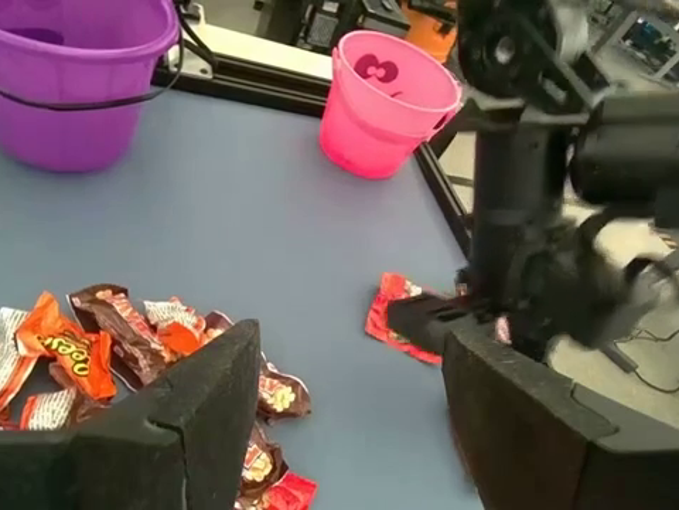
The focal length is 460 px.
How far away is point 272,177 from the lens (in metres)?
0.486

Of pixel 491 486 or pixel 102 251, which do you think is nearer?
pixel 491 486

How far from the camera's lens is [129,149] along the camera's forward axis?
427 millimetres

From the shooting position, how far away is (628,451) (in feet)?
0.182

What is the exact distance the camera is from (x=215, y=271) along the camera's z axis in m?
0.379

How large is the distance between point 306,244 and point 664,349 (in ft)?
7.599

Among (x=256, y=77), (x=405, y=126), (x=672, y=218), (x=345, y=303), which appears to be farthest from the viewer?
(x=256, y=77)

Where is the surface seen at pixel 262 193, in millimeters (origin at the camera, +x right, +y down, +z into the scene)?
(-79, -63, 463)

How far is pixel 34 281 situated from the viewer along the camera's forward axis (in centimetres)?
30.7

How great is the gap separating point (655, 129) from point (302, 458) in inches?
11.10

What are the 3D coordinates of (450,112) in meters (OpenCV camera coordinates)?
(0.119, -0.154, 0.504)

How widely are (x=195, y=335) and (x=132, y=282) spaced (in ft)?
0.259

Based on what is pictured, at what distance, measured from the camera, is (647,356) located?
2.065 metres

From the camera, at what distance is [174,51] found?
1.653 ft

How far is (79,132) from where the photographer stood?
0.342m

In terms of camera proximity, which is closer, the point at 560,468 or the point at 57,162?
the point at 560,468

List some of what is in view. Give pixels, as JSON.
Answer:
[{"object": "pink basket", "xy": [389, 85]}]

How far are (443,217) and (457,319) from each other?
0.304m
